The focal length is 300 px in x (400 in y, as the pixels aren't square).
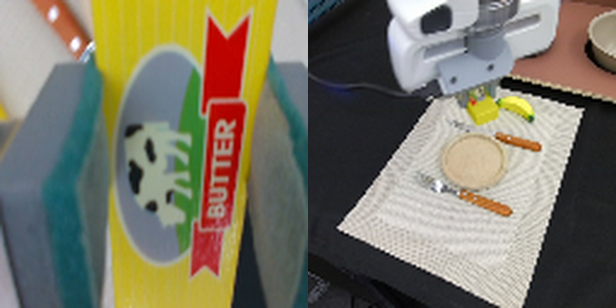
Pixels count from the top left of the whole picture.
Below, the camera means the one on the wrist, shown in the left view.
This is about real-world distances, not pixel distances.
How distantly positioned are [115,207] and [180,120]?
0.095 feet

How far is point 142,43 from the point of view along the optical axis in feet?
0.250

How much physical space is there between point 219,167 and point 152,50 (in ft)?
0.109

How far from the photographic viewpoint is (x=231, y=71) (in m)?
0.080

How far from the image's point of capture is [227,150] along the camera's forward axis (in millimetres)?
89

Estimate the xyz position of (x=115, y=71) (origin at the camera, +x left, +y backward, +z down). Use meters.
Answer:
(0.010, -0.078, -0.016)

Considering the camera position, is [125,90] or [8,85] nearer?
[125,90]

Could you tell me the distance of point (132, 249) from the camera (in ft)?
0.327

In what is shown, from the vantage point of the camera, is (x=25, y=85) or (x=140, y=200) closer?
(x=140, y=200)

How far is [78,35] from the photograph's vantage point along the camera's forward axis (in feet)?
0.760

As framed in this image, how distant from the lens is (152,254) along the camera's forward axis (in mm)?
100

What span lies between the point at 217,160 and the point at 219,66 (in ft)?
0.070

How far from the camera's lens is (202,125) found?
0.279ft

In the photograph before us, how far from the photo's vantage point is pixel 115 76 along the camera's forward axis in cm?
7.9

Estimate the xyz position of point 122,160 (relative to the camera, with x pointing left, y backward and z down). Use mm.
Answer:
(9, -88, 1)

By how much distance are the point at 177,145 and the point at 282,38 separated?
187mm

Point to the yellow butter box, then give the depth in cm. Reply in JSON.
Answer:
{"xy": [170, 147], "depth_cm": 8.7}
